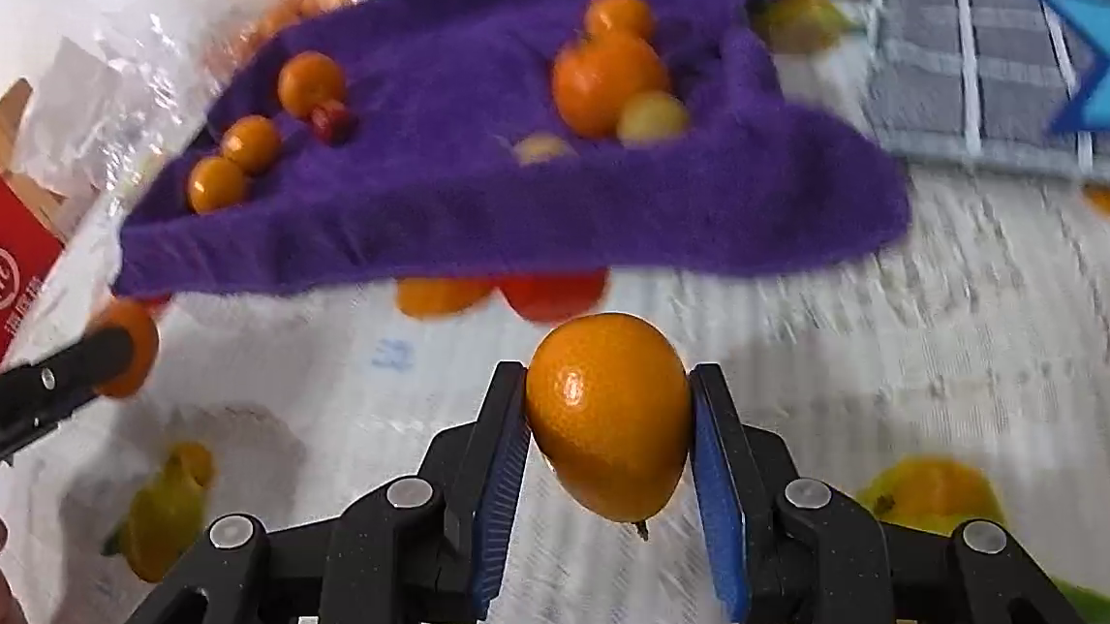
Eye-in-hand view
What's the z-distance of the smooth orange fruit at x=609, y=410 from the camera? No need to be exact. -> roughly 4 in
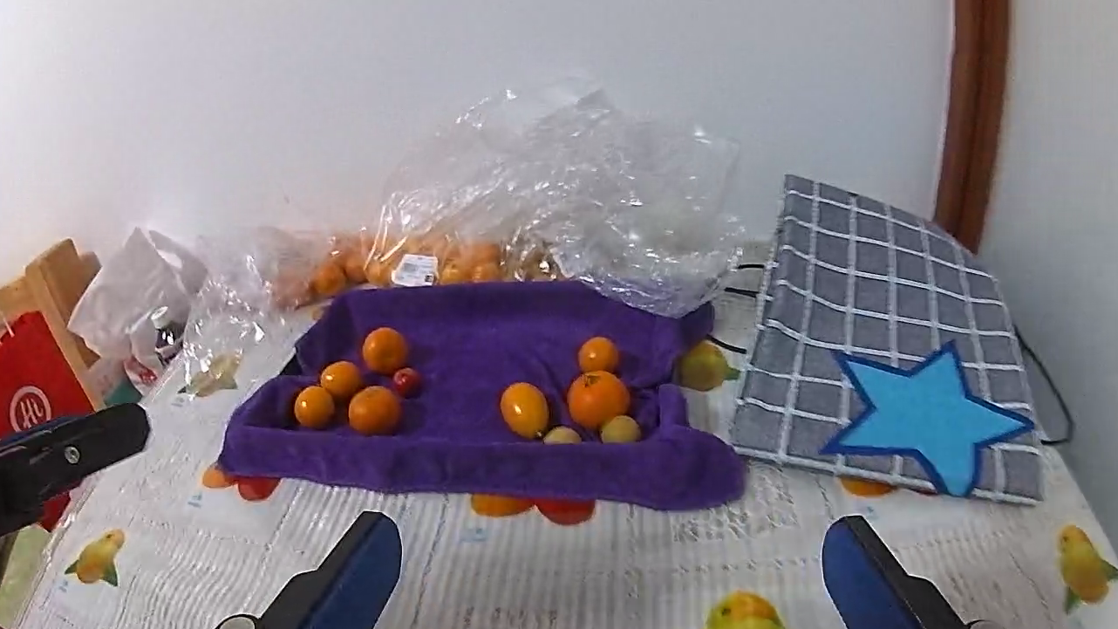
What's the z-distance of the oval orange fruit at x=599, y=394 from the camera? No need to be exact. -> roughly 14 in
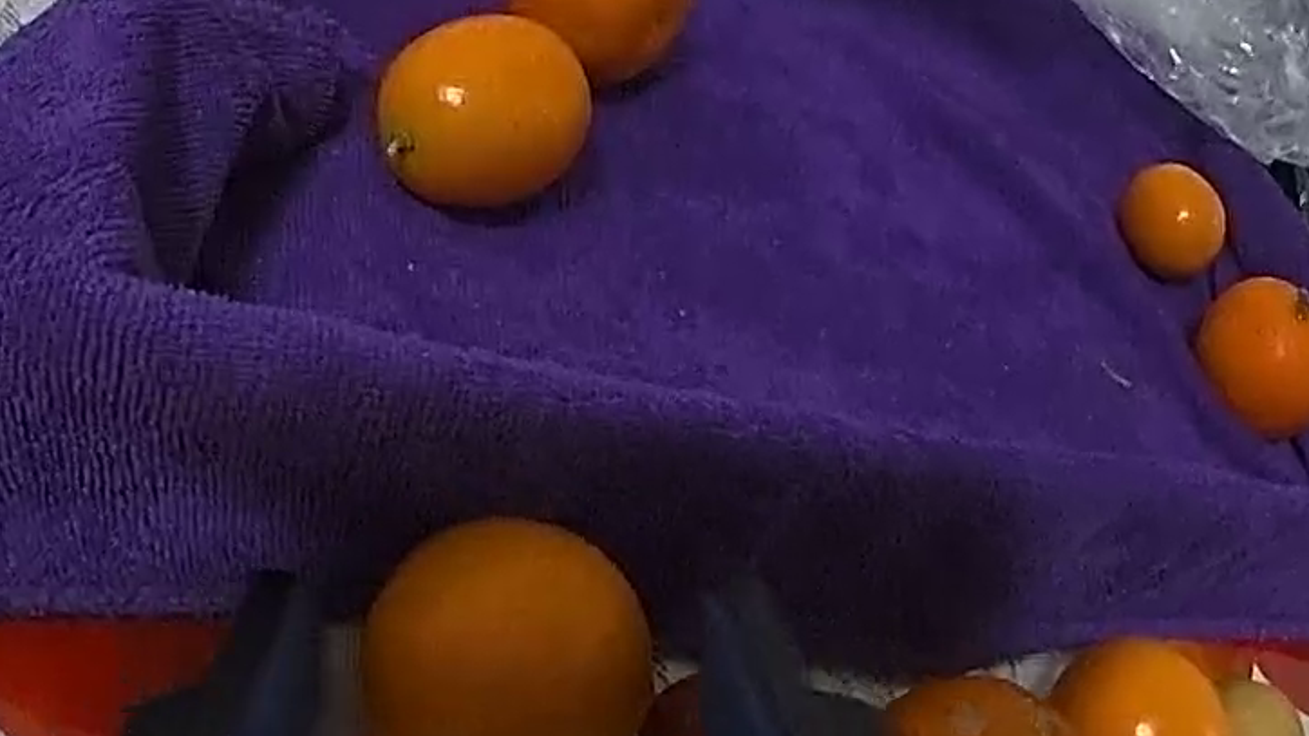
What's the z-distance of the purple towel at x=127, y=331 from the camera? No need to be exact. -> roughly 4 in
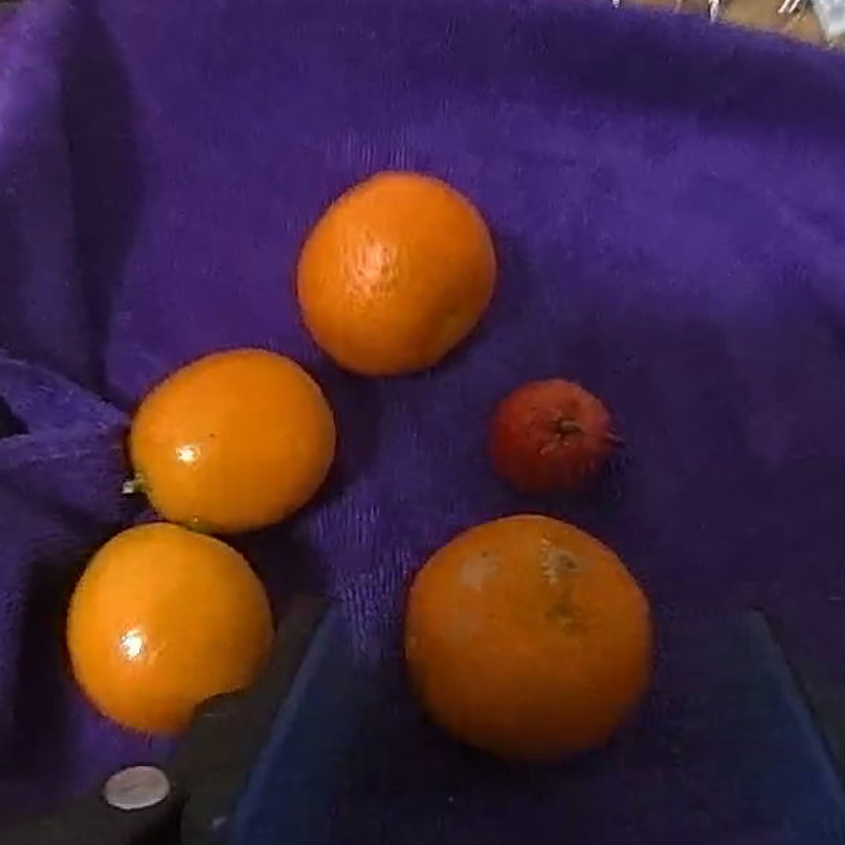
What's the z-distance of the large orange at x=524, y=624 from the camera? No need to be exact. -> roughly 5 in
